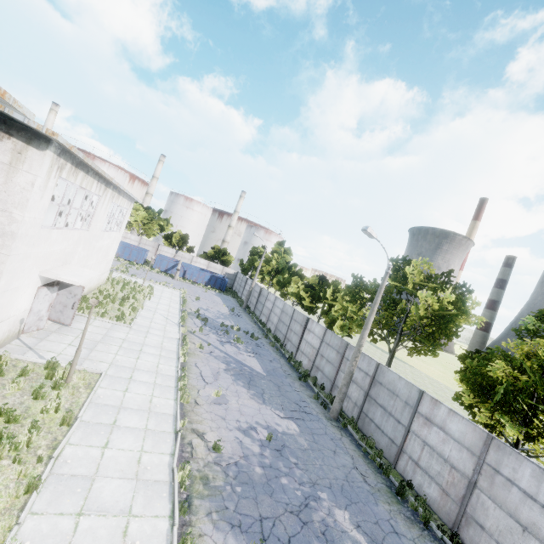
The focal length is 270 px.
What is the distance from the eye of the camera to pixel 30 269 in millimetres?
10500

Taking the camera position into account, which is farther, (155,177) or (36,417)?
(155,177)

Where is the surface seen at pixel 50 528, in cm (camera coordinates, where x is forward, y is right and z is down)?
(554, -451, 522)

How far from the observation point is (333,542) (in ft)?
24.8

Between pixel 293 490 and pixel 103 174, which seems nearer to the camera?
pixel 293 490

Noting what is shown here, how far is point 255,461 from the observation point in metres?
9.55

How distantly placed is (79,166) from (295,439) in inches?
582

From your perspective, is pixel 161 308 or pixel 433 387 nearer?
pixel 161 308

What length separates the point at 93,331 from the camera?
14.6 m

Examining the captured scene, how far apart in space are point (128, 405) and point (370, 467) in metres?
10.2

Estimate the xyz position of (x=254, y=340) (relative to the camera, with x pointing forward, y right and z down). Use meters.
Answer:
(24.11, -1.54, 6.07)

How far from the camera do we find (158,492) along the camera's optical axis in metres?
7.13

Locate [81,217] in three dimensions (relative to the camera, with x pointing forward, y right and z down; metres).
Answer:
(23.00, -16.14, -4.64)

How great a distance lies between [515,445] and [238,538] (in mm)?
11227

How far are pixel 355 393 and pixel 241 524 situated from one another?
1037 centimetres

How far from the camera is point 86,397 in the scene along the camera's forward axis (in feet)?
31.4

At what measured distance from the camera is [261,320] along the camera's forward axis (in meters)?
32.8

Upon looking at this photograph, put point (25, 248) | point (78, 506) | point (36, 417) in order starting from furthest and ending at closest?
1. point (25, 248)
2. point (36, 417)
3. point (78, 506)

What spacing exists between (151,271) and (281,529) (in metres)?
37.5

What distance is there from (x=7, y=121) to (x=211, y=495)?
12.7 meters

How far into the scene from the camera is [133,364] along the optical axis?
507 inches

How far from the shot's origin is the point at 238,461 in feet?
30.2

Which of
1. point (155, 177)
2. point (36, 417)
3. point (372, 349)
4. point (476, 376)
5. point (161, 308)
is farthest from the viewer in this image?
point (155, 177)
